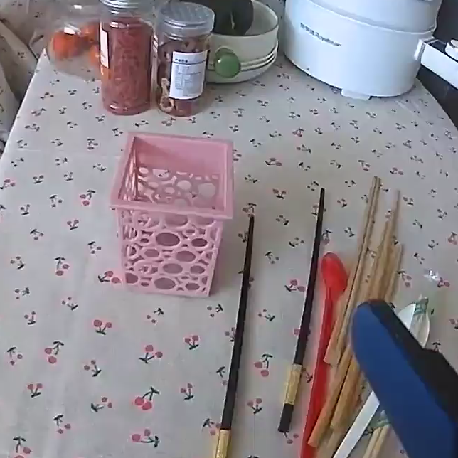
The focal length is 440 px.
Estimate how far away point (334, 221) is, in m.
0.394
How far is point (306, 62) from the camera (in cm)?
55.6
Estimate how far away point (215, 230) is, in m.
0.275
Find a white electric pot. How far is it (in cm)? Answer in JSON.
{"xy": [358, 27], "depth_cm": 47.5}
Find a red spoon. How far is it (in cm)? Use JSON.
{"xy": [334, 277], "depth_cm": 33.7}
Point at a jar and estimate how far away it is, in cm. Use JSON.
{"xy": [184, 27], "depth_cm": 42.3}
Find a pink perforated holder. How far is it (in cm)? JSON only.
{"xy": [172, 190], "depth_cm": 34.5}
